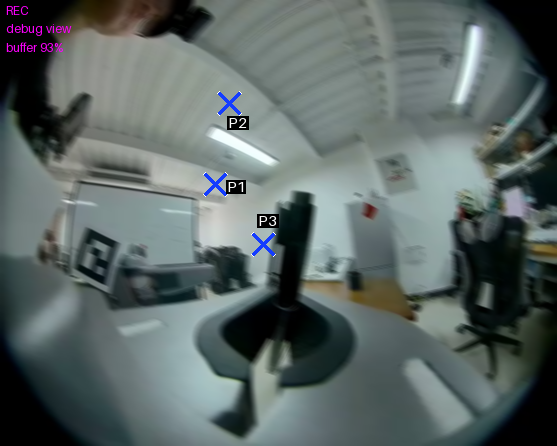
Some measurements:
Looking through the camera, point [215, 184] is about 327 cm away.
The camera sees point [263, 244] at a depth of 308 cm.
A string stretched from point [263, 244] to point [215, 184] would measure 208 cm.
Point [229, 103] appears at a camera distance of 123 cm.
